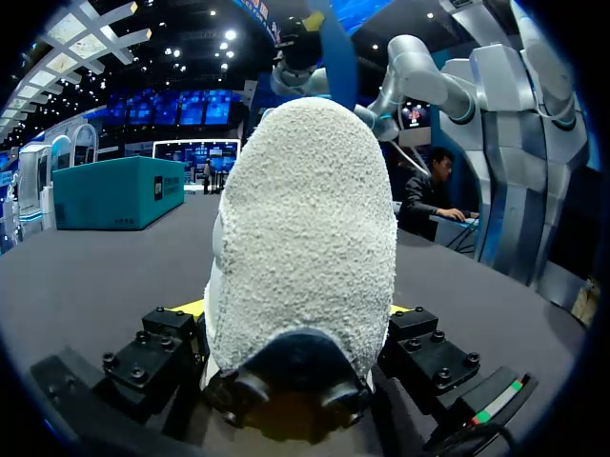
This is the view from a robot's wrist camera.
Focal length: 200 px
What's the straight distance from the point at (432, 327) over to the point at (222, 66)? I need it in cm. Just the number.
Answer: 611
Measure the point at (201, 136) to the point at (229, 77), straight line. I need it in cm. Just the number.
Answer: 191
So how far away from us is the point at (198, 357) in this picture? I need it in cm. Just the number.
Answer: 7
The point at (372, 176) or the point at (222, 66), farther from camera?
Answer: point at (222, 66)
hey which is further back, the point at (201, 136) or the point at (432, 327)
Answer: point at (201, 136)
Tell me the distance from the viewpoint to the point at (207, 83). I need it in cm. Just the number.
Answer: 419
